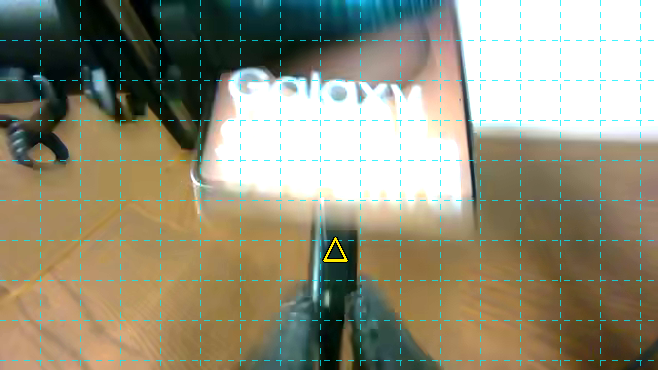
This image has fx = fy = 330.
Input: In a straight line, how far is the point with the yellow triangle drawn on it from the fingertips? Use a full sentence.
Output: The gap between the jaw tips and the point with the yellow triangle drawn on it is about 0.019 metres.
